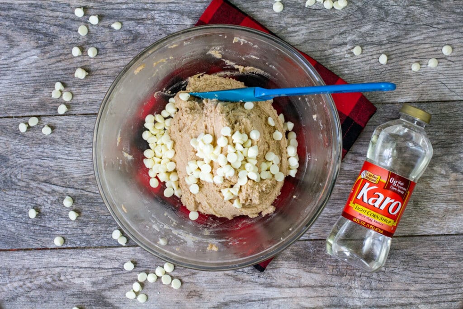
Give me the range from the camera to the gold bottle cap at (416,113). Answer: 0.572 m
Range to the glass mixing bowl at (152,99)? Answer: 0.609 m
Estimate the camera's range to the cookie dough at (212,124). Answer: 0.566 m
